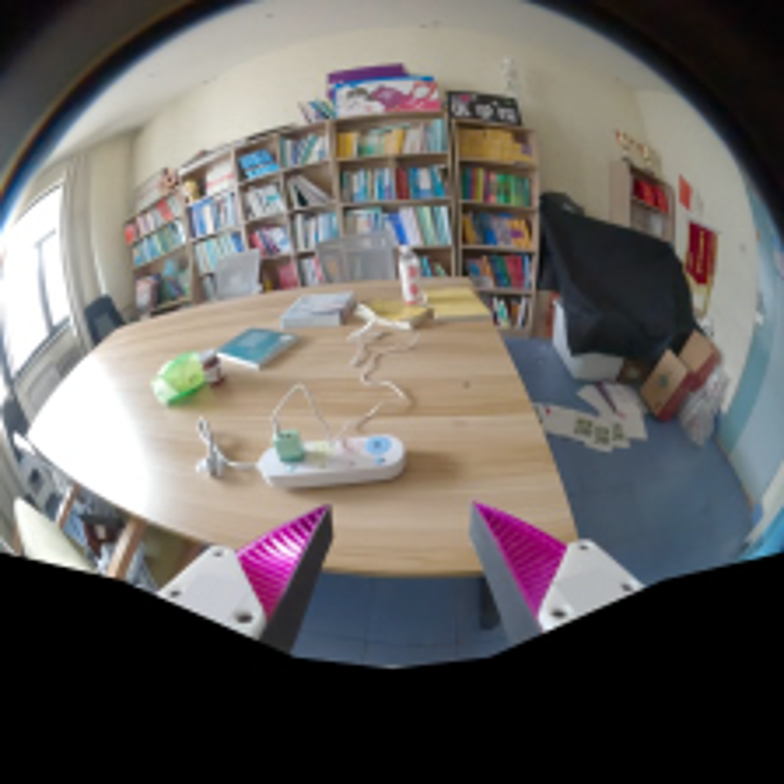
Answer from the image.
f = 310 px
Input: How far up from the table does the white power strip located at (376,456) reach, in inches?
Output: 1.6 inches
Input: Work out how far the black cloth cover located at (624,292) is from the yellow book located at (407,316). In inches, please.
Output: 67.7 inches
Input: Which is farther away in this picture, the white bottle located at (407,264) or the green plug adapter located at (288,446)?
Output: the white bottle
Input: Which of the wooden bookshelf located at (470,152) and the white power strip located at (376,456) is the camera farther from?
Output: the wooden bookshelf
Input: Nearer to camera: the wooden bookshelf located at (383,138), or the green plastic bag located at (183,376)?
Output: the green plastic bag
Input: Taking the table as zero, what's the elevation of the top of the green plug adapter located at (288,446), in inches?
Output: 3.4 inches
